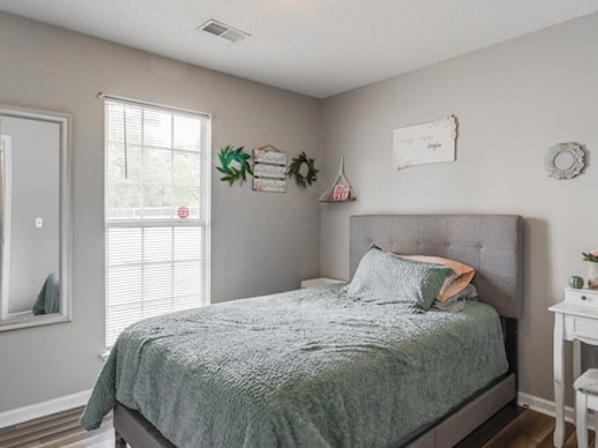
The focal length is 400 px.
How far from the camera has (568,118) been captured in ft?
8.23

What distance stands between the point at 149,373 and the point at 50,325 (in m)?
1.27

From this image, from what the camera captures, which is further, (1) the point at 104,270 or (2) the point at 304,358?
(1) the point at 104,270

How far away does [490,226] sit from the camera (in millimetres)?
2736

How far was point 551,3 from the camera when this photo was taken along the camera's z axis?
2299 mm

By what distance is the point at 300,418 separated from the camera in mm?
1389

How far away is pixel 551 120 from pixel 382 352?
1982mm

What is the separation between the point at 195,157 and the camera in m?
3.43

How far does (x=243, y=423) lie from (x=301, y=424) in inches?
7.9

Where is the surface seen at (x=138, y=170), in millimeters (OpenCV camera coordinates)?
(-1234, -411, 3146)

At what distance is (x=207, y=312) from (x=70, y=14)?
205cm

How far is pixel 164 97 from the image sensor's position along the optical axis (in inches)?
127

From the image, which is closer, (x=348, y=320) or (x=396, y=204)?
(x=348, y=320)

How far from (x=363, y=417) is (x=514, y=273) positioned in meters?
1.63

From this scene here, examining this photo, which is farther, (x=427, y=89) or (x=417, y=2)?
(x=427, y=89)

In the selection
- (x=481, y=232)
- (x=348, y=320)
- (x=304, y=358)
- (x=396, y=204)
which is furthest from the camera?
(x=396, y=204)

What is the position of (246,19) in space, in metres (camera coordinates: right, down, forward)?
(-0.33, -1.31, 2.59)

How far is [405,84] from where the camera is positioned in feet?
11.3

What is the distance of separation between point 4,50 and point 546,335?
3943 millimetres

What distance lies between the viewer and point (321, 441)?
139 centimetres

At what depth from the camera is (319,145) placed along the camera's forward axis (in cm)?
429

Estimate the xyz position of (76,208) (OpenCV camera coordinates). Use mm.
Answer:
(-1539, -107, 2843)

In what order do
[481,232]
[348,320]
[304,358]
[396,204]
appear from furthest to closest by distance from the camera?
1. [396,204]
2. [481,232]
3. [348,320]
4. [304,358]
